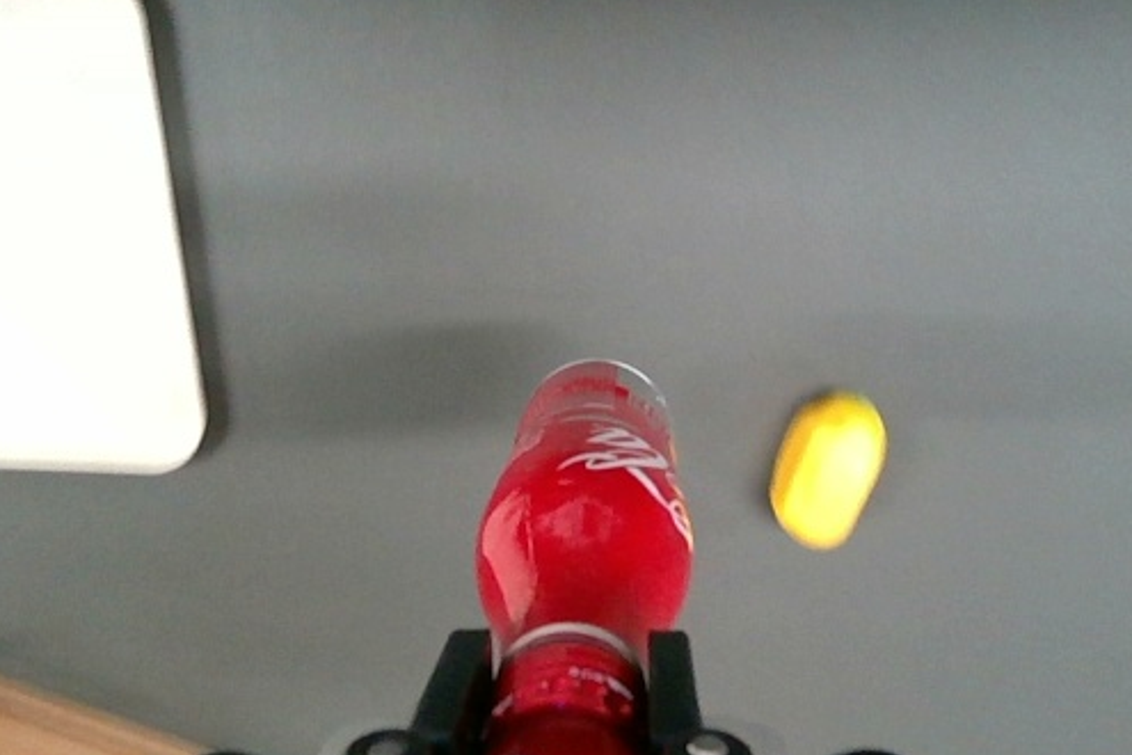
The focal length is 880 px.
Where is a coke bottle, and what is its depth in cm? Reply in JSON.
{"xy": [584, 554], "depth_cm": 17.8}
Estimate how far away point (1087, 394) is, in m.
0.475
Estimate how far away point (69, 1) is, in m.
0.405
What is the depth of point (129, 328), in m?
0.462
